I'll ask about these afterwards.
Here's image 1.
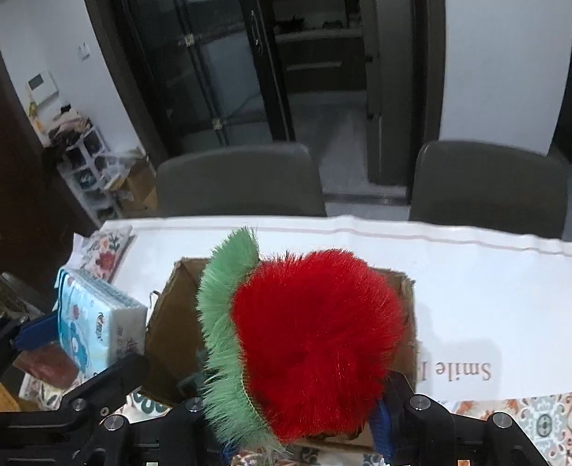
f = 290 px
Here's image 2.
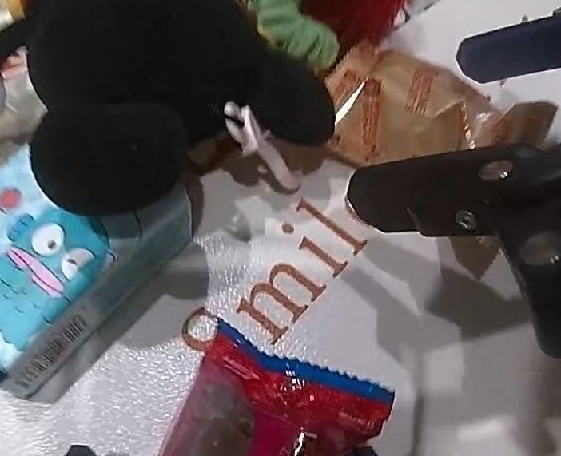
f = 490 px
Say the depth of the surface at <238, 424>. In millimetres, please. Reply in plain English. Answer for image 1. Approximately 68 millimetres.
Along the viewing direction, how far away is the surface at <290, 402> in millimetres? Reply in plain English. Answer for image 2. I'd estimate 108 millimetres.
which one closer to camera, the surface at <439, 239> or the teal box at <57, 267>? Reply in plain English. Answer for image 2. The nearer one is the teal box at <57, 267>.
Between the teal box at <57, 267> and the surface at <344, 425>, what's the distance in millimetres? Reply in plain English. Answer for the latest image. Roughly 80 millimetres in a straight line.
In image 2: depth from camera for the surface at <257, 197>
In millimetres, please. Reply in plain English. Roughly 163 millimetres from the viewpoint.
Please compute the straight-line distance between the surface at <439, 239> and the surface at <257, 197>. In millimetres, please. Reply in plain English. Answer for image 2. The distance is about 64 millimetres.
